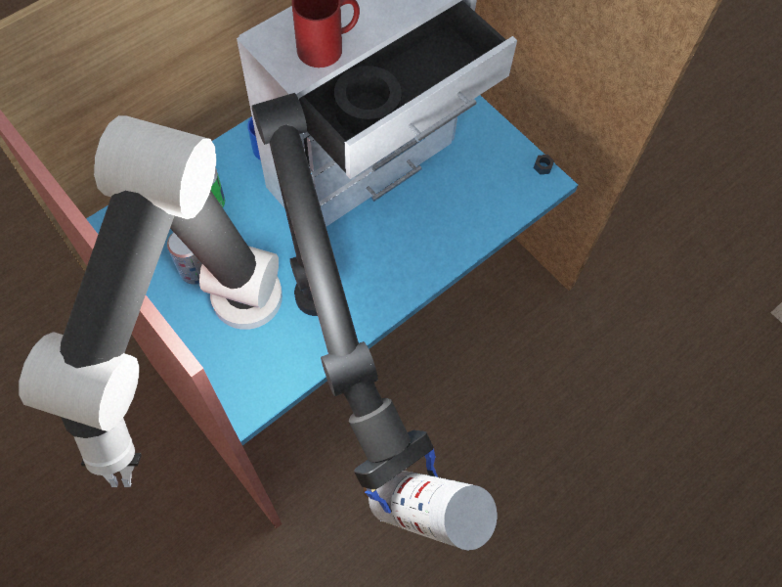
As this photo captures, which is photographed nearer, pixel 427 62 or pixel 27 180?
pixel 427 62

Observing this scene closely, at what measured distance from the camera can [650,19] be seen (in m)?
1.643

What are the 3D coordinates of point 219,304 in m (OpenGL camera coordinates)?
(-0.339, -0.022, -1.606)

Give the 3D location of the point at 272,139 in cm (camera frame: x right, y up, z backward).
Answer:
(-18.4, 23.8, -125.7)

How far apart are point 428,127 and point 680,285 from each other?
1524 millimetres

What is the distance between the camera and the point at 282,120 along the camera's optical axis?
1248mm

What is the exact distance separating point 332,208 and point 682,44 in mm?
771

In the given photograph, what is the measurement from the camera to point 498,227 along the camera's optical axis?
68.58 inches

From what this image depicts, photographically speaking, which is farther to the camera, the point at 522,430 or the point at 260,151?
the point at 522,430

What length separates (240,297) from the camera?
1.519 metres

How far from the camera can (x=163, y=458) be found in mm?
2309

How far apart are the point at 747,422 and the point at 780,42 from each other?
1533 mm

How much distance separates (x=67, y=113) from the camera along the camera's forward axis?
5.807 ft

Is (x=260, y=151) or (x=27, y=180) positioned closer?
(x=260, y=151)

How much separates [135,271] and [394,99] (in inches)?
22.17

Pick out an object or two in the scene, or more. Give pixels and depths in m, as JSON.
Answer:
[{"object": "nut", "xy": [543, 168], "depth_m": 1.787}]

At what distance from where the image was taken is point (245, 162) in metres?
1.796

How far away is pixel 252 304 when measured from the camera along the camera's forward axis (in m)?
1.530
